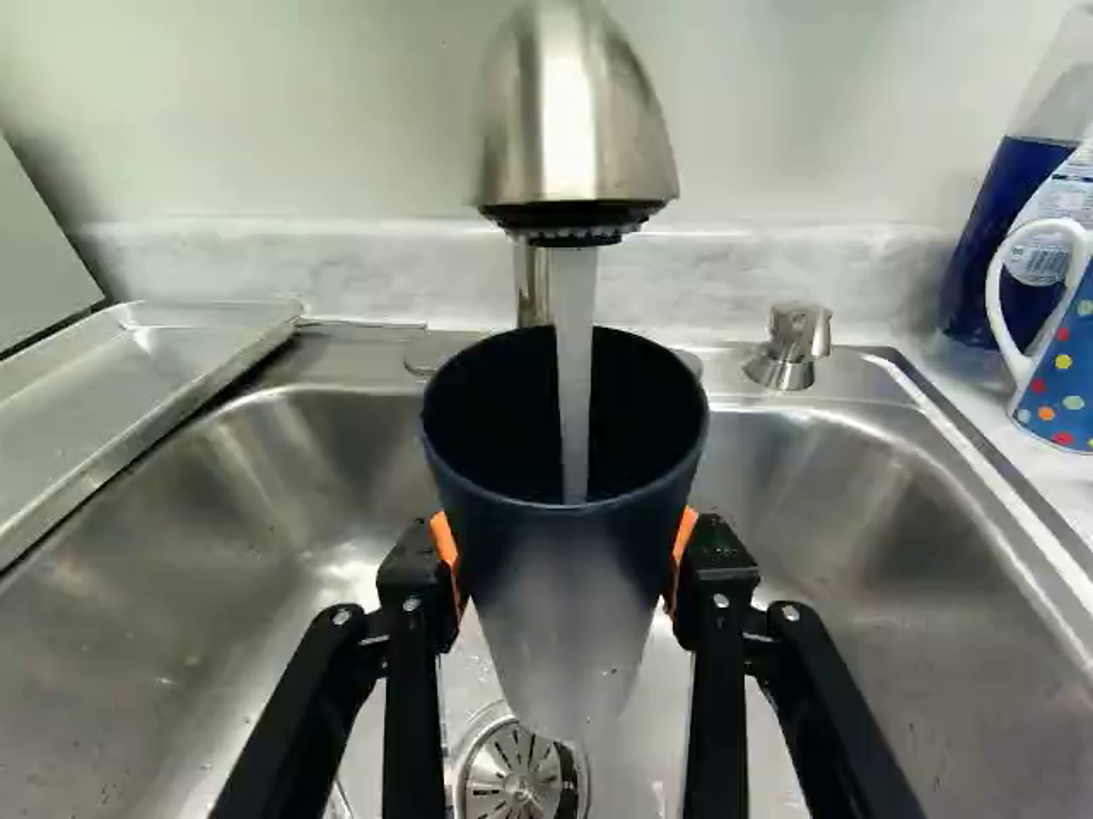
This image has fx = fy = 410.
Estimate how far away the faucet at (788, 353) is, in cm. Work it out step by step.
Actual size ≈ 6.8 cm
Edge pixels: (772, 388), (813, 304)
Size in the image = √((813 − 772)² + (388 − 304)²) = 93 px
Distance = focal length × actual size ÷ size in the image = 410 × 6.8 ÷ 93 = 30.0 cm
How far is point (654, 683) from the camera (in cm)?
35.4
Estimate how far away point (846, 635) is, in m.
0.33
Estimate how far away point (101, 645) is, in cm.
25.2
